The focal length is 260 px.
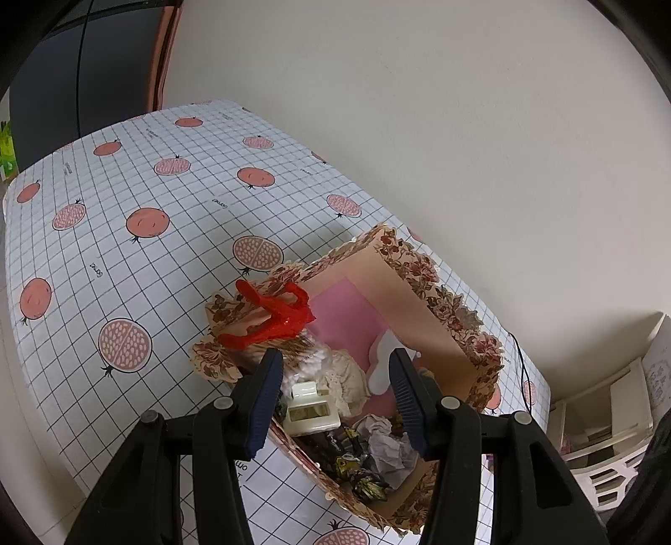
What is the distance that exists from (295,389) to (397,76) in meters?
0.582

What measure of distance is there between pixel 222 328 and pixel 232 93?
85.6 centimetres

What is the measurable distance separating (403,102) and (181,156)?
0.459m

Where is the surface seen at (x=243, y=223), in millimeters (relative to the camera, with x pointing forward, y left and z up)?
(357, 136, 97)

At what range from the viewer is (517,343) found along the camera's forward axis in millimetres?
478

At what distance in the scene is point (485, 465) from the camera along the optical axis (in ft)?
0.940

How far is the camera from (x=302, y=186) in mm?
463

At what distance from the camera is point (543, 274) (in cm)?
41.3

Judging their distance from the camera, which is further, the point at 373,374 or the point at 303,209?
the point at 303,209

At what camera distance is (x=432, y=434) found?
68 mm

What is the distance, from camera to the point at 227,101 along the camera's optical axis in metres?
0.585

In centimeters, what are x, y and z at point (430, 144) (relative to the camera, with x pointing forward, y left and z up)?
(43.7, -19.4, 29.1)

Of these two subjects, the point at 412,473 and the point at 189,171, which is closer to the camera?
the point at 412,473

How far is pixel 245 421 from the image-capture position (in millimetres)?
71

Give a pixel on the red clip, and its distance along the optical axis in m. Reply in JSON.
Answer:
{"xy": [276, 318], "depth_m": 0.215}

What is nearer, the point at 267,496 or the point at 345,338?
the point at 267,496

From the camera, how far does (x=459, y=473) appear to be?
47mm

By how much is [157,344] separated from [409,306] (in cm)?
30.6
